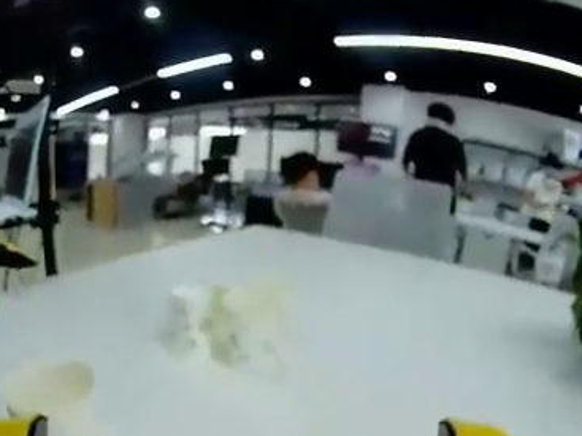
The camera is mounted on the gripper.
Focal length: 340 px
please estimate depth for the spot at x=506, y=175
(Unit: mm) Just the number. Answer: 4108
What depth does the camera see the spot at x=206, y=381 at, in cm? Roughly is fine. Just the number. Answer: 34
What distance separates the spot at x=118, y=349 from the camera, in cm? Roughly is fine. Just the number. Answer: 37
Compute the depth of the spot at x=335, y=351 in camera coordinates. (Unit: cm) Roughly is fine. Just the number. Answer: 44
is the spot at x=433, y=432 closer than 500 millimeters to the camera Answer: yes
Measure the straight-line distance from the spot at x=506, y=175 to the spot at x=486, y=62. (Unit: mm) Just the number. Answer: 1598
